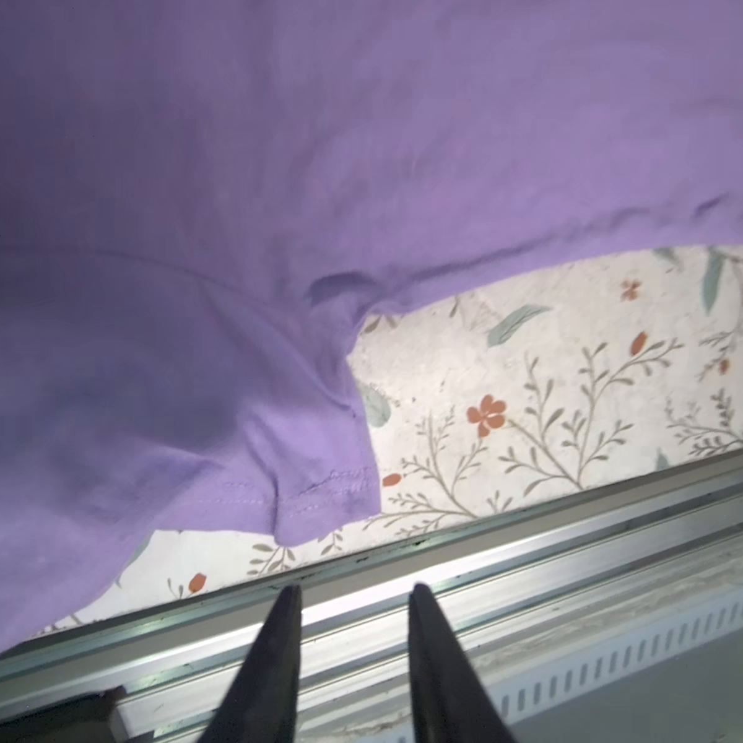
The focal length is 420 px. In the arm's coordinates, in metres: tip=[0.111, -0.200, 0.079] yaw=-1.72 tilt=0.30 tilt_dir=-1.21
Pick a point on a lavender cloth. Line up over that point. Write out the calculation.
Lavender cloth: at (98, 212)
Going straight down, the gripper lands at: (298, 449)
Offset right in the picture ~ -0.056 m
Offset up in the picture ~ 0.082 m
Picture right, in the arm's axes = (cos(yaw), sin(yaw)) = (cos(-1.72), sin(-1.72)) = (-0.149, -0.989)
Picture up, in the arm's axes = (-sin(yaw), cos(yaw)) = (0.989, -0.149)
Move = offset right * picture right + offset up * picture up = -0.056 * (-0.149, -0.989) + 0.082 * (0.989, -0.149) = (0.089, 0.043) m
New position = tip + move = (0.111, -0.200) + (0.089, 0.043) = (0.200, -0.157) m
Length of the move = sqrt(0.089**2 + 0.043**2) = 0.099 m
Already lined up (within 0.02 m)? 0.099 >= 0.02, so no
